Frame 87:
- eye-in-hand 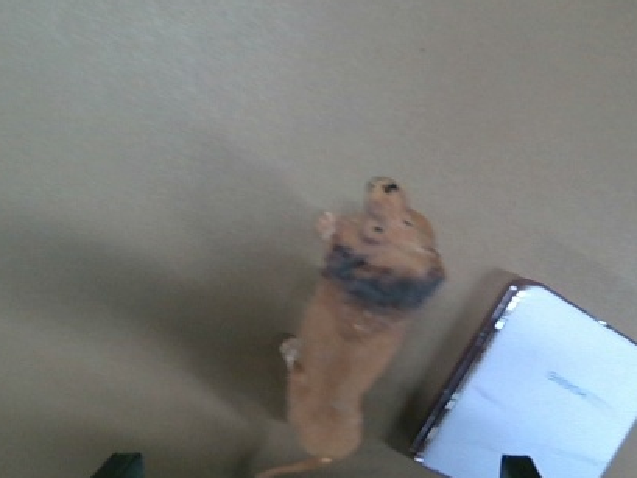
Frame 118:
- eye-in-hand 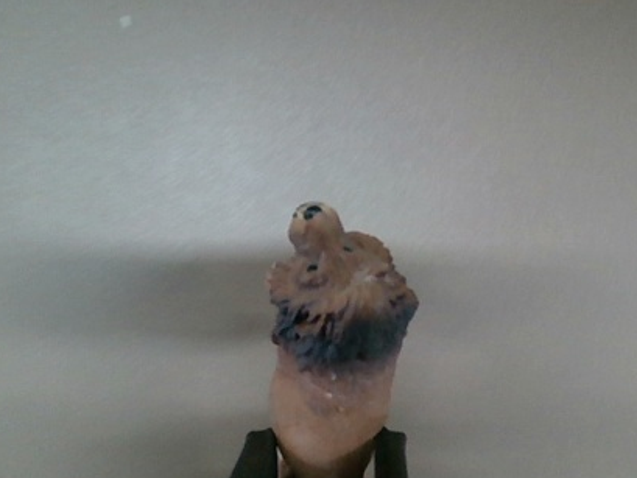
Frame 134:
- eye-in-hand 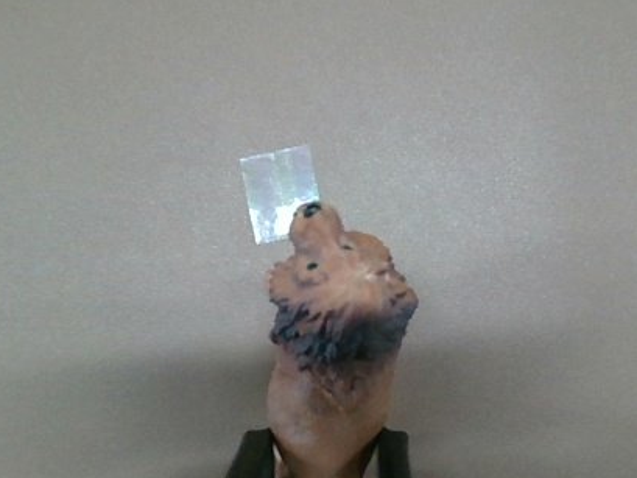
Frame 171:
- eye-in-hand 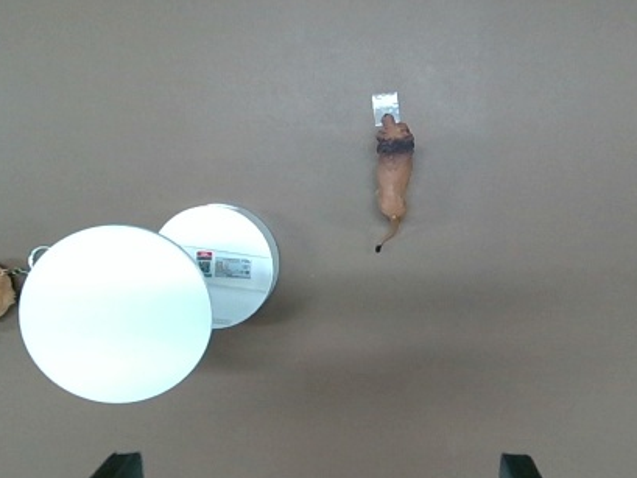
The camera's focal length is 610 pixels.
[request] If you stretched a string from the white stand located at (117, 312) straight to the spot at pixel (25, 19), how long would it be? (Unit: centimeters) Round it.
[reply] 36 centimeters
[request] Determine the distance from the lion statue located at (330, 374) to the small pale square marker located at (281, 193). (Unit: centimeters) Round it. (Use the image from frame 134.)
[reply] 9 centimeters
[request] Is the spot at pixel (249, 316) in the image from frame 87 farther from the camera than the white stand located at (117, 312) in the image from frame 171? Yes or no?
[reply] No
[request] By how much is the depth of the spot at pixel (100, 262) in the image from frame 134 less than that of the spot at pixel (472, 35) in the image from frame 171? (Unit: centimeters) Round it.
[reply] 36 centimeters
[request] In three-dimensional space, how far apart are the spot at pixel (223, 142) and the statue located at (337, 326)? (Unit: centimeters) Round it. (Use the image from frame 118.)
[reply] 12 centimeters
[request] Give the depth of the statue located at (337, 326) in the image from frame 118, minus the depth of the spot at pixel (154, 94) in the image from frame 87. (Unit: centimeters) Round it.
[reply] -9 centimeters
